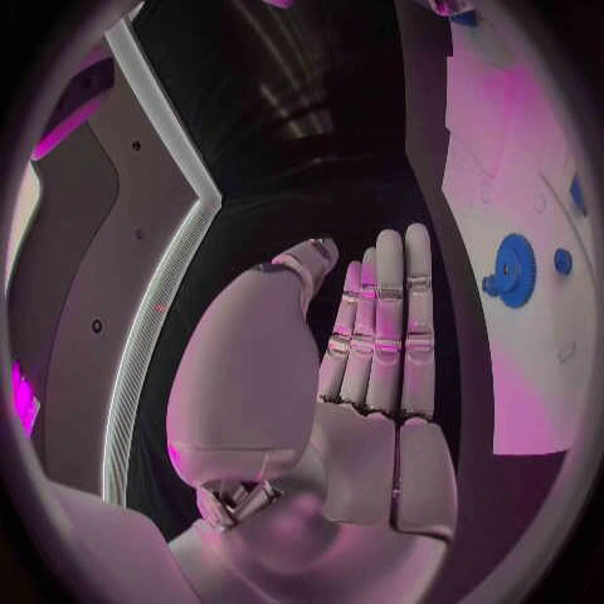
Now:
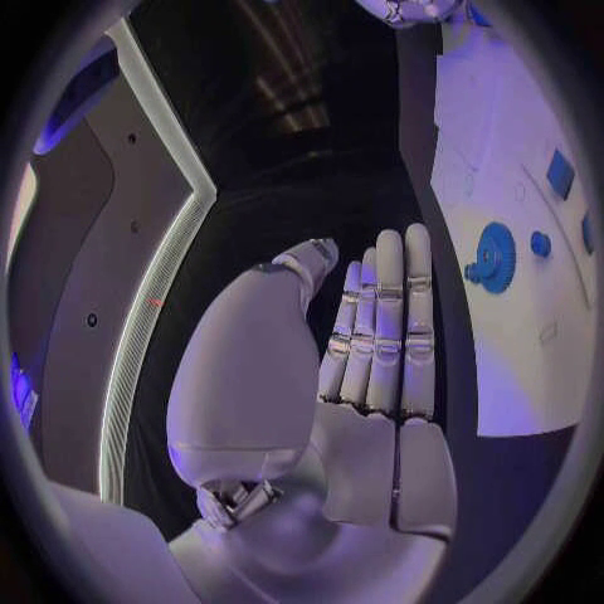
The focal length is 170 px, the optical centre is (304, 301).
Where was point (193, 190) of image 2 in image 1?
[198, 197]
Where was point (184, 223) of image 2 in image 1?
[189, 230]
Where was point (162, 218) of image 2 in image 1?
[167, 225]
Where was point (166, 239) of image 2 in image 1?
[171, 246]
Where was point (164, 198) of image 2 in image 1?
[169, 205]
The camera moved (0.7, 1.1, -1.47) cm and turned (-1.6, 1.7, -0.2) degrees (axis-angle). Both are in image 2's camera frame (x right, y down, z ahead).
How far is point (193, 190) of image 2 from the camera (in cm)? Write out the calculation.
Same point in image 1: (198, 197)
Lens distortion: too large to triangulate
Estimated depth ≈ 132.0 cm
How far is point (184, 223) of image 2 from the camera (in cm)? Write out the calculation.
Same point in image 1: (189, 230)
Lens distortion: too large to triangulate
Estimated depth ≈ 126.5 cm
